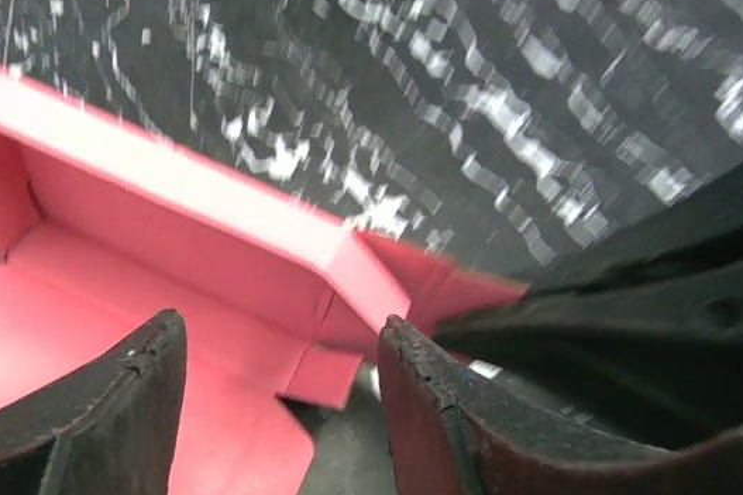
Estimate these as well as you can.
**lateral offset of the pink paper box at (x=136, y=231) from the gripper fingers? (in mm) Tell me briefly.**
Something like 51 mm to the left.

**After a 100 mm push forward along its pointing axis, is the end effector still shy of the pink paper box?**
nope

